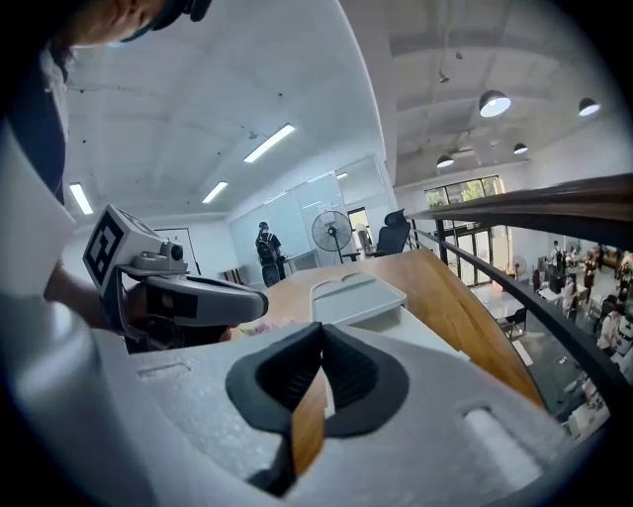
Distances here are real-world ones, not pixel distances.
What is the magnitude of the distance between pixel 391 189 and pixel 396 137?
1036mm

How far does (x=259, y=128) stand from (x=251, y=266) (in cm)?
401.1

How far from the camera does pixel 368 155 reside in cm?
261.2

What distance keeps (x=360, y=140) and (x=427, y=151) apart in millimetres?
3467

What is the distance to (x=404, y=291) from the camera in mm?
430

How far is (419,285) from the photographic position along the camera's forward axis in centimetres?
42.8

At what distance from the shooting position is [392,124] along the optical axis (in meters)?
1.41

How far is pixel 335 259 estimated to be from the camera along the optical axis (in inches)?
131.52

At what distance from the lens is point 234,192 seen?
14.422ft

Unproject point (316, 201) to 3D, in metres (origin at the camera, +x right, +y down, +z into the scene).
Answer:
(-0.070, -1.160, 3.338)

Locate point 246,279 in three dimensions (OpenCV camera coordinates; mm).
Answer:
(-2625, 1015, 5068)

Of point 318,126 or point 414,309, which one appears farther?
point 318,126

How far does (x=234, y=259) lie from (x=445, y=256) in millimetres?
5886

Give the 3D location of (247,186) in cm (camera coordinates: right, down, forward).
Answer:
(-224.5, -205.4, 422.9)

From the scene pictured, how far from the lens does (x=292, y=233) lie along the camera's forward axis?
378.6cm

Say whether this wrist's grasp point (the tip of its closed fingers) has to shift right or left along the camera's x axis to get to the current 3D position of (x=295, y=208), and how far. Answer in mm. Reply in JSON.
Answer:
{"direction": "left", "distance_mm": 588}

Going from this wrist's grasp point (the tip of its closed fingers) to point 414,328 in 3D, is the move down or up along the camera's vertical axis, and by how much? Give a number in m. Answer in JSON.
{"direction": "down", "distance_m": 0.078}

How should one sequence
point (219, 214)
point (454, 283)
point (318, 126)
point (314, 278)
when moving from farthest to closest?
point (219, 214), point (318, 126), point (314, 278), point (454, 283)

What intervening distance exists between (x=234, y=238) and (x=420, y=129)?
22.752 ft

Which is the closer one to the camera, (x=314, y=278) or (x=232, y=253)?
(x=314, y=278)

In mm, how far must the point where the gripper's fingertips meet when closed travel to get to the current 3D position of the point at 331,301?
269

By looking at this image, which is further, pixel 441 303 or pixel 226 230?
pixel 226 230

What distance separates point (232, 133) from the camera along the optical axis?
7.847 feet

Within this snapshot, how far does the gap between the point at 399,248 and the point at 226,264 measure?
5.38 m

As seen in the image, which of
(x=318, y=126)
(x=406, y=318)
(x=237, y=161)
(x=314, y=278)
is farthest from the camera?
(x=237, y=161)

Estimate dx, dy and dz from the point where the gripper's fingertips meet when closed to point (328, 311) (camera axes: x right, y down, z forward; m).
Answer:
(0.029, 0.081, 0.214)

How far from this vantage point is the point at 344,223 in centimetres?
287.7
